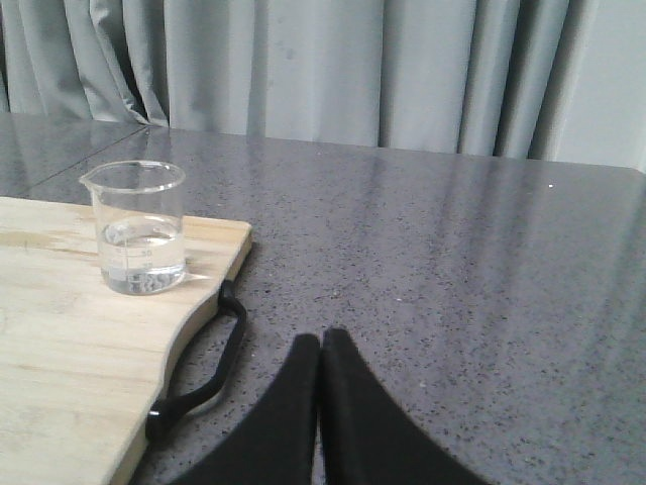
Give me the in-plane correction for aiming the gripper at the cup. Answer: left by 3.6 inches / up by 0.2 inches
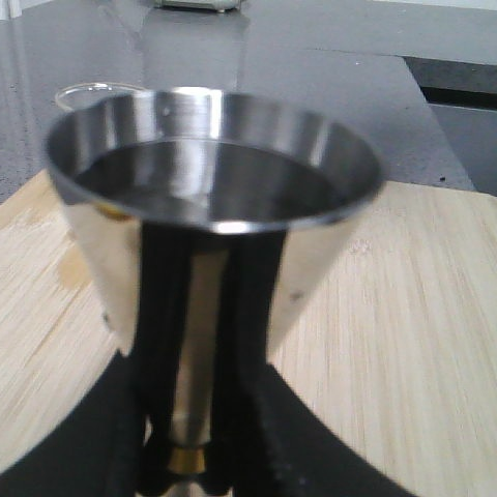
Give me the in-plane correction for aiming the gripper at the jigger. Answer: right by 0.2 inches / up by 1.7 inches
